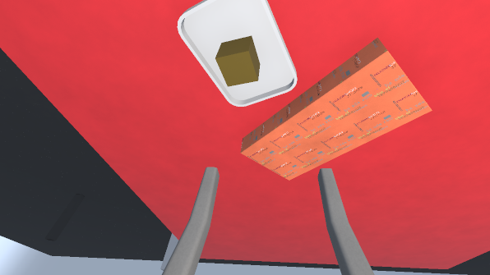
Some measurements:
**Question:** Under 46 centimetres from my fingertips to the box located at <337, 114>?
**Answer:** Yep

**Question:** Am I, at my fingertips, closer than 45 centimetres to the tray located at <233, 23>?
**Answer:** Yep

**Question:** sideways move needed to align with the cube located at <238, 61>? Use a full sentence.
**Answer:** The arm's lateral step to align the jaws with the cube located at <238, 61> is 3.1 centimetres to the left.

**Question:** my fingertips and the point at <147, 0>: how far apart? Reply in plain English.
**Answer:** Straight-line range from the fingertips to the point at <147, 0>: 22.5 centimetres.

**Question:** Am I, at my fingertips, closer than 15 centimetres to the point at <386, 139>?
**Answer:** Nope

